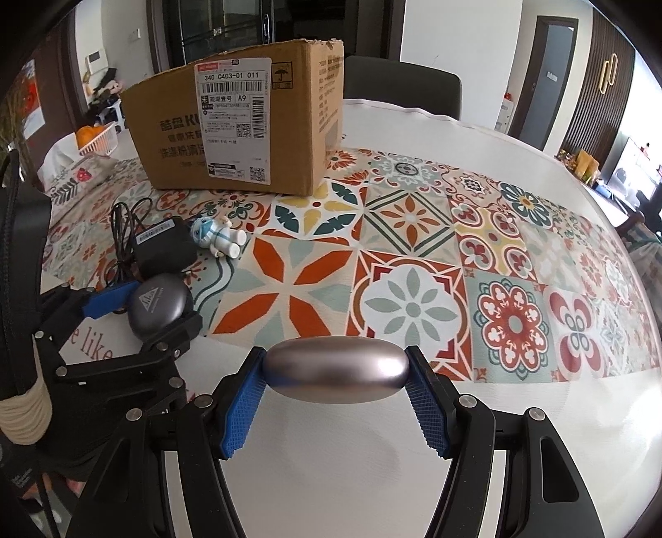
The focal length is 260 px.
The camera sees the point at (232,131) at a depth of 19 cm.
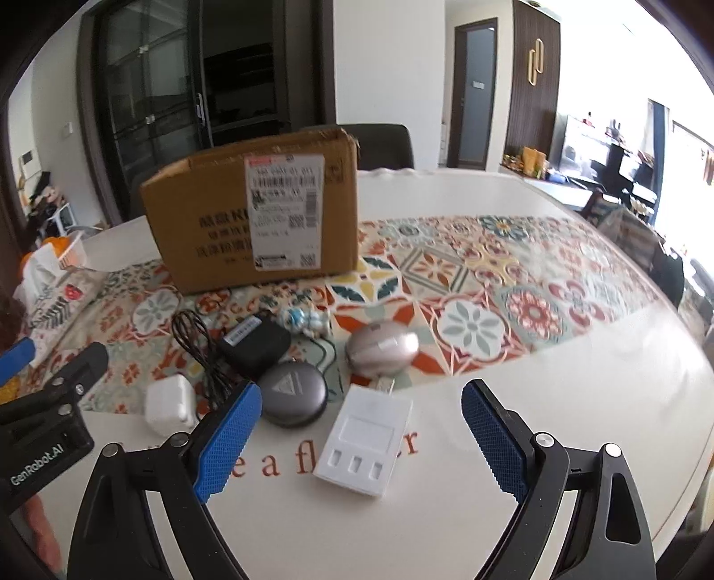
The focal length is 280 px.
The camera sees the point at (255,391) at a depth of 11 cm.
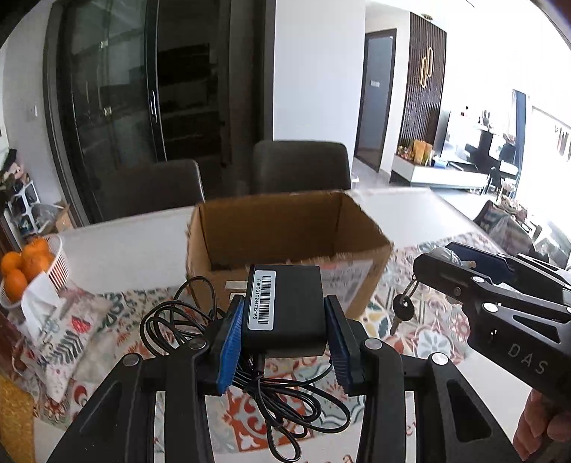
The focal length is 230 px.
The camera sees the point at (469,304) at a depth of 8 cm.
